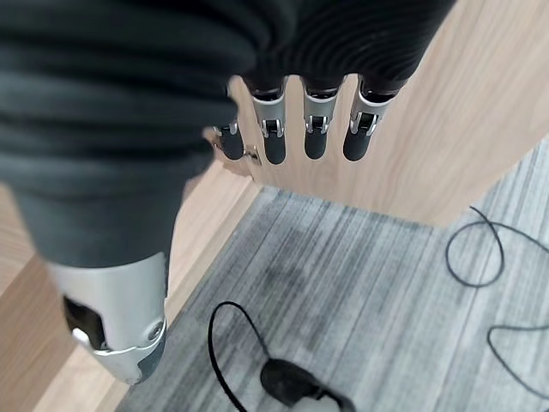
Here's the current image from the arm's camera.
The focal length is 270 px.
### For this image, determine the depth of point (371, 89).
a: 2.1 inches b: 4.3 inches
b: 4.3 inches

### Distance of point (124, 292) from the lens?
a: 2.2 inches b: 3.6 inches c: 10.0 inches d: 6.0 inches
a: 2.2 inches

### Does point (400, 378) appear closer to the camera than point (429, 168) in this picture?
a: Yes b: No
b: No

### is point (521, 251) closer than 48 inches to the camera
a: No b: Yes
b: Yes

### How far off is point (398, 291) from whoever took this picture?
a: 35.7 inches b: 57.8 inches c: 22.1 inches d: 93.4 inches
c: 22.1 inches

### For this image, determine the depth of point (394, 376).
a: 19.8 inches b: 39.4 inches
a: 19.8 inches

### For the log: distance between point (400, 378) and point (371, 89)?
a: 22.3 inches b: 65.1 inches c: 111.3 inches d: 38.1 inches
a: 22.3 inches

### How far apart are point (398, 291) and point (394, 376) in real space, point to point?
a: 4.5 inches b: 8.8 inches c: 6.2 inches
c: 6.2 inches

